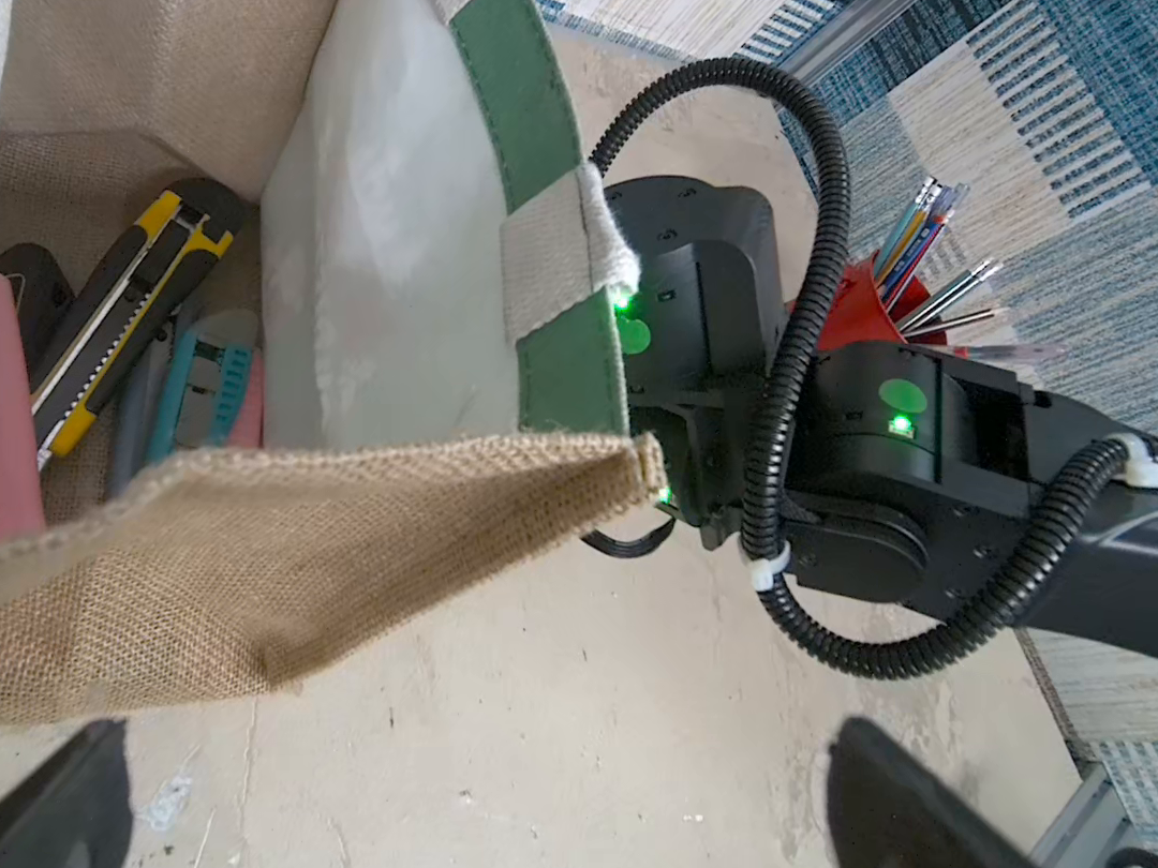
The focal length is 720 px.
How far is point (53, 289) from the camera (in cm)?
31.5
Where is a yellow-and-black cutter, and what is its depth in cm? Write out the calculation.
Pixel: (171, 247)
Edges: (34, 423), (218, 184)
Apparent size = √((218 - 34)² + (423 - 184)²) = 302 px
Real size ≈ 13.3 cm
Distance = focal length · real size / apparent size = 720 · 13.3 / 302 = 31.7 cm
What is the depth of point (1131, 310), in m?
0.66
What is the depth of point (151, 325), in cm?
31.9
